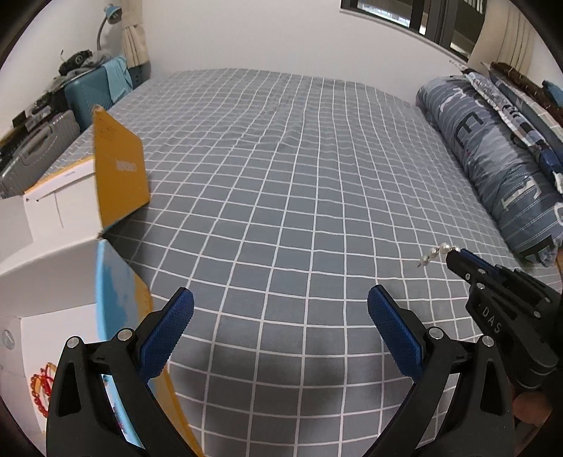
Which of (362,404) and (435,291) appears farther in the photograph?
(435,291)

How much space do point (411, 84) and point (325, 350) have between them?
1.158m

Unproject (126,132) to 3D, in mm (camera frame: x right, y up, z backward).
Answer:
(-211, 135, -220)

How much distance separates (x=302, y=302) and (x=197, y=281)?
0.440 feet

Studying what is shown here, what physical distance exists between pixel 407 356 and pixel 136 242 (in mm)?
346

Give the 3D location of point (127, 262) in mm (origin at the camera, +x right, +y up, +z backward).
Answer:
(-220, -45, -254)

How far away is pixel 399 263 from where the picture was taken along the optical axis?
30.3 centimetres

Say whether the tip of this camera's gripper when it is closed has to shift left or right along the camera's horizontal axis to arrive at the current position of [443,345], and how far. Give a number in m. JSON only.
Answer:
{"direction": "right", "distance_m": 0.061}

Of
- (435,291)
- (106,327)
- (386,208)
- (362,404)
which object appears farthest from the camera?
(386,208)

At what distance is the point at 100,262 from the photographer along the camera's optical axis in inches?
5.16

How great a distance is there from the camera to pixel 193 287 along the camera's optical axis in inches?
9.83

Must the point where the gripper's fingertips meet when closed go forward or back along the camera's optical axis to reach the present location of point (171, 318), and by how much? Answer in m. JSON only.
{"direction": "back", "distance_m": 0.047}

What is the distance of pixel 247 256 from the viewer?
0.951ft

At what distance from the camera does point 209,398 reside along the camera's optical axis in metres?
0.170

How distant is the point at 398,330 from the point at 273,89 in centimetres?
87.7

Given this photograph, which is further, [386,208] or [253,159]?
[253,159]

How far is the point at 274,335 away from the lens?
0.731 feet

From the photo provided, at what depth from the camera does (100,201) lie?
0.141 metres

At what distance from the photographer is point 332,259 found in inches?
11.79

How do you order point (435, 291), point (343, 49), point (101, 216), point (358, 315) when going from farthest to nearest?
point (343, 49), point (435, 291), point (358, 315), point (101, 216)

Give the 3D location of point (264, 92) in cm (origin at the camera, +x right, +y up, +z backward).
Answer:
(-5.7, 52.2, -69.9)

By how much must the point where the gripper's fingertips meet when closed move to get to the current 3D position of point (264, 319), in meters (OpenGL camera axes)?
(-0.018, -0.067, -0.104)

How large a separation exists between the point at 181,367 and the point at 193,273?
123 millimetres

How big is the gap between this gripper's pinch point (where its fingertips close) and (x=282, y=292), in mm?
135

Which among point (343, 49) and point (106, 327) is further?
point (343, 49)

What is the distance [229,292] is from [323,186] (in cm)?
26.5

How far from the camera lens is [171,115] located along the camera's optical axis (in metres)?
0.587
